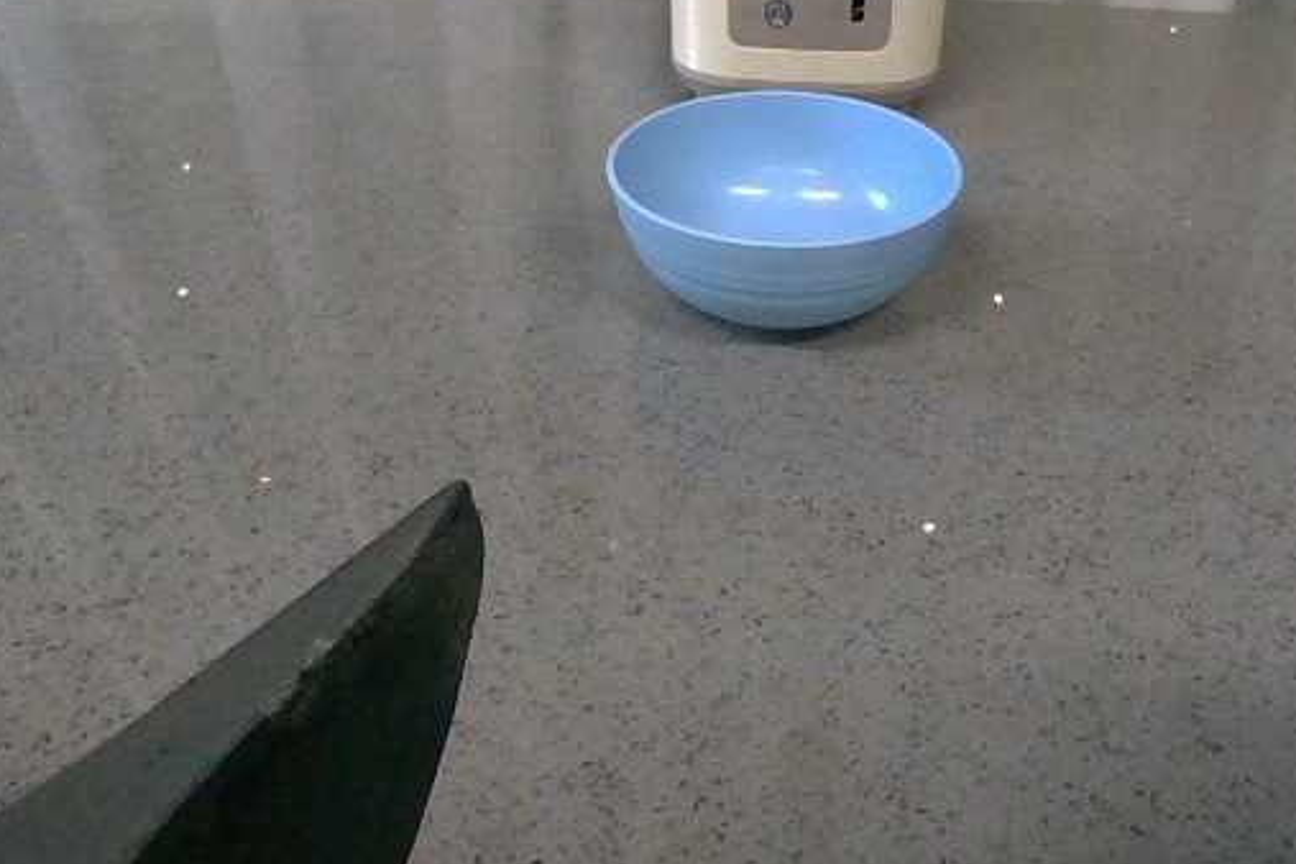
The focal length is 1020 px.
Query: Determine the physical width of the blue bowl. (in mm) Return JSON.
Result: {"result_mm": 119}
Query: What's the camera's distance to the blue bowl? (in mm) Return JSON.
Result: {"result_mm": 456}
